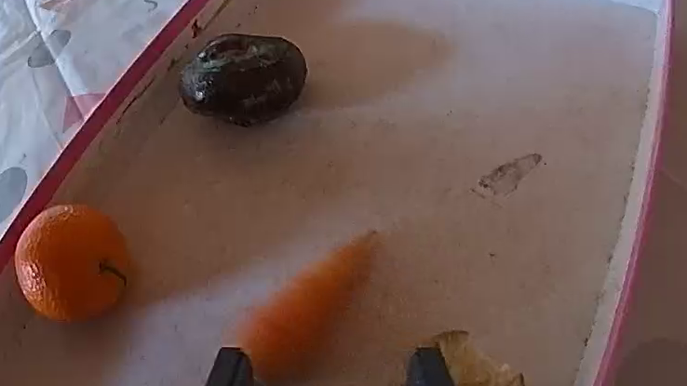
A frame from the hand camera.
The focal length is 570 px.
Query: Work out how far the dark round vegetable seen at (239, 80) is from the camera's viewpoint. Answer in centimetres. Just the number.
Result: 19.4
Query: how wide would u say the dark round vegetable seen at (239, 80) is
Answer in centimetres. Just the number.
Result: 4.5
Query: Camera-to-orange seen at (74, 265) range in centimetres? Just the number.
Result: 16.6
